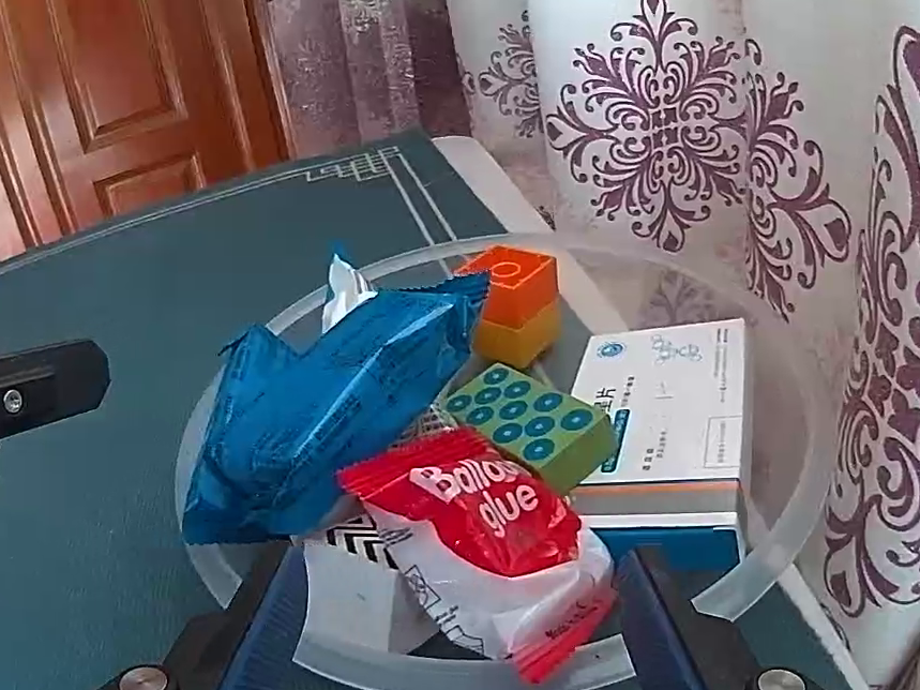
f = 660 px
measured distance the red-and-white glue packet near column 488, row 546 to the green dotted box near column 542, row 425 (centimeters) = 6
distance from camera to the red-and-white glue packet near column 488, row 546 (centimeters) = 14
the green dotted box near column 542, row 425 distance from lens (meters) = 0.20
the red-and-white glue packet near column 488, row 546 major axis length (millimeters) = 64
